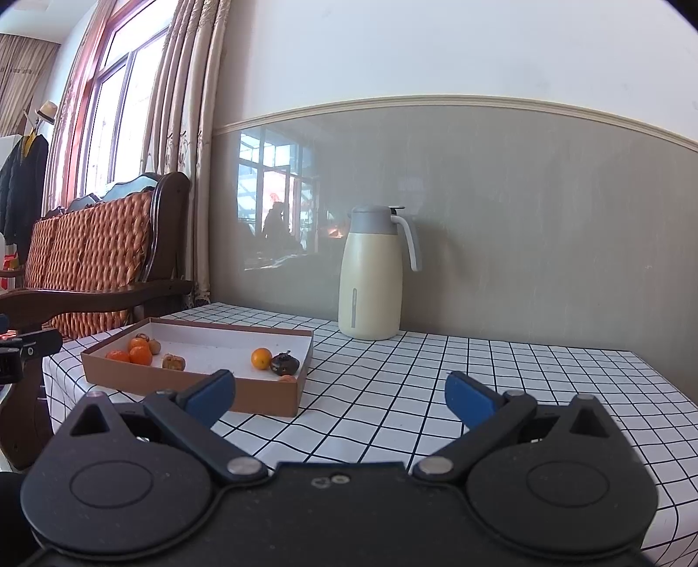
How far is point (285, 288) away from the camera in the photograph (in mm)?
890

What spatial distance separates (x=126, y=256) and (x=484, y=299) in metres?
0.999

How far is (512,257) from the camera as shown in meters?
0.660

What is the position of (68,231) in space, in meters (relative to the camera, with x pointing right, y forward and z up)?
(-1.249, 1.071, 0.301)

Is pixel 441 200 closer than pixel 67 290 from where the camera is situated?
Yes

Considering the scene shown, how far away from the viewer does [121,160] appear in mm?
1315

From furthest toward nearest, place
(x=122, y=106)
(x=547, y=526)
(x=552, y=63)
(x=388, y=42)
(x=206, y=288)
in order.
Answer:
(x=122, y=106), (x=206, y=288), (x=388, y=42), (x=552, y=63), (x=547, y=526)

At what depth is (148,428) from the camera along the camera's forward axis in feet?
0.242

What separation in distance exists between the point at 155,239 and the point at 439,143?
0.807 metres

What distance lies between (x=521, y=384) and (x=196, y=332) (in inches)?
22.54

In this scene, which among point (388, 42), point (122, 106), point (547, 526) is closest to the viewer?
point (547, 526)

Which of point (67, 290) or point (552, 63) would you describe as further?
point (67, 290)

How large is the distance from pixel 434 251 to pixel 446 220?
3.06 inches

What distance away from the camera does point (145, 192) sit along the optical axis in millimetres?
863

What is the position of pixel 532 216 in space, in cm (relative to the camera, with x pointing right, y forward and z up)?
(42.8, 62.8, 18.2)

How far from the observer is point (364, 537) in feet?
0.131

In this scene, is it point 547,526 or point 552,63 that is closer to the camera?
point 547,526

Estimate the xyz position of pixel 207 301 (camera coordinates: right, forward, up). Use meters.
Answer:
(-0.427, 0.972, -0.013)

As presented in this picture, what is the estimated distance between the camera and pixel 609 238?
1.828 feet

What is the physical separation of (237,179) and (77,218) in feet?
2.824

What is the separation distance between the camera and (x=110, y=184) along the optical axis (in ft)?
4.345

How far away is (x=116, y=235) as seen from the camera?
2.870 ft

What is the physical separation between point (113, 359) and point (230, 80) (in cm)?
98.1
